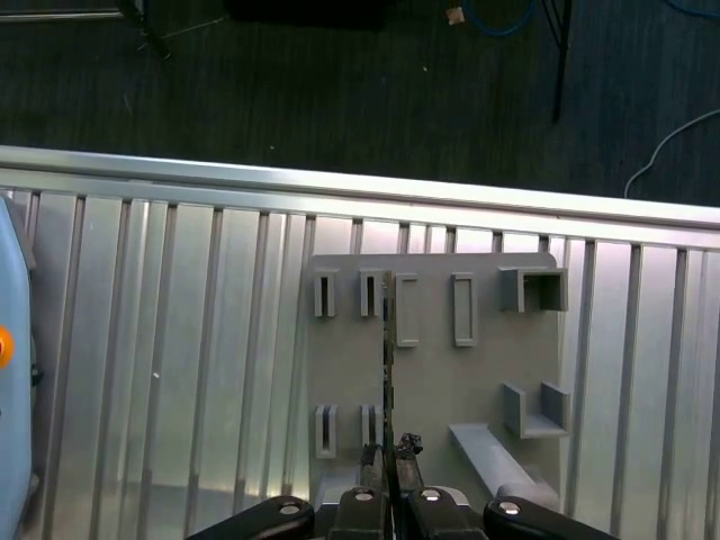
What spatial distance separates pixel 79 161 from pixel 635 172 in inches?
51.14

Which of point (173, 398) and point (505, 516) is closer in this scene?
point (505, 516)

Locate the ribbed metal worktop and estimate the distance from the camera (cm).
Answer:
(169, 338), 37.4 cm

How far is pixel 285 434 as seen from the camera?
14.68 inches

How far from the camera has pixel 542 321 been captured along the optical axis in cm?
36.9

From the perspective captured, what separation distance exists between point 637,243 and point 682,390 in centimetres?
13.0

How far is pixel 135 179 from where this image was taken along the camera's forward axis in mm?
385

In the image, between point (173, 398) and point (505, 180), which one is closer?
point (173, 398)

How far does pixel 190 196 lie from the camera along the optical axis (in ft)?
1.232

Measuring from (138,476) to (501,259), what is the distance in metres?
0.354

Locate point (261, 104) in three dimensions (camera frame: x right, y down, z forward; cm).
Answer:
(-25.8, -45.7, 118.1)

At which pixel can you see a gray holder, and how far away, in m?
(450, 383), 0.367 m

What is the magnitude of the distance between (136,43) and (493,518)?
1426 millimetres

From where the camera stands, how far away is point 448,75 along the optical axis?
1.193m

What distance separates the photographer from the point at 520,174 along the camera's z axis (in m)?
1.188

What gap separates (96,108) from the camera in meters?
1.184

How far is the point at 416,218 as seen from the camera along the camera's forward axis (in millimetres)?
377

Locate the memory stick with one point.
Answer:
(388,338)

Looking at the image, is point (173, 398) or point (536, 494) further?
point (173, 398)

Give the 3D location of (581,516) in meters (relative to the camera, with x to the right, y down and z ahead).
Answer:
(0.187, 0.203, 0.371)
